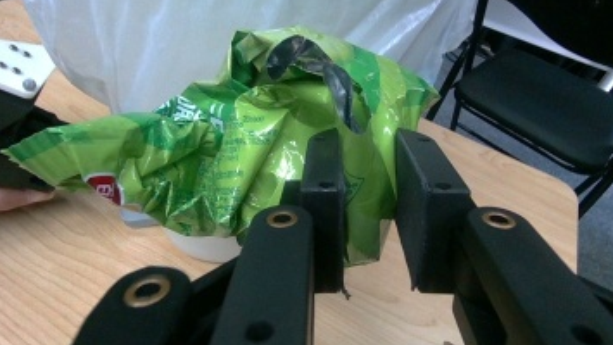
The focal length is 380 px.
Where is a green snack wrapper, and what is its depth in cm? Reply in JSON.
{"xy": [192, 163], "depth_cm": 10.6}
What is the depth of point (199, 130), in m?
0.10
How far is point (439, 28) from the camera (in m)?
0.18
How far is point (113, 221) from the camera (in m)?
0.32
